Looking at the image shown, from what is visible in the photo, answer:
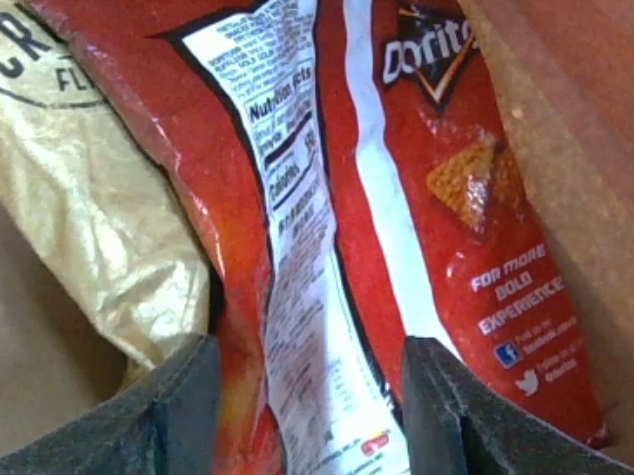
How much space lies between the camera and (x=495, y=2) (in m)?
0.258

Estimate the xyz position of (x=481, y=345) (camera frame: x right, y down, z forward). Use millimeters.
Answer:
(60, 40, 248)

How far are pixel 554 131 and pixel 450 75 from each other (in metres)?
0.047

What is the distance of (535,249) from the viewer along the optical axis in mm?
262

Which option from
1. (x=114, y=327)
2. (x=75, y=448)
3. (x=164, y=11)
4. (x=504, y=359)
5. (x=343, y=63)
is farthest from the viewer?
(x=504, y=359)

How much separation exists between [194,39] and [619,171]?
0.546 feet

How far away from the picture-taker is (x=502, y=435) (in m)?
0.087

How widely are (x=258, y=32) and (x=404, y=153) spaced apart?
0.240ft

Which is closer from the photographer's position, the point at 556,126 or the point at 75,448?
the point at 75,448

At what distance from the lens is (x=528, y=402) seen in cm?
25.2

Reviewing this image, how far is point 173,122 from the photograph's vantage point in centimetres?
16.7

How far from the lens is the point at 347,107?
22.7 cm

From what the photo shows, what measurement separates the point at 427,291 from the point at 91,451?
0.171 m

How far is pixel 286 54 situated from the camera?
0.660 feet

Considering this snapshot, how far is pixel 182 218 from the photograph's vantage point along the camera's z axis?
16.9 centimetres

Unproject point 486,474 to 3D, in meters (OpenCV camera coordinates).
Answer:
(0.019, 0.027, 0.077)

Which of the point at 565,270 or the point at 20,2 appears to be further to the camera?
the point at 565,270

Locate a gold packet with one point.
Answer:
[42, 105]
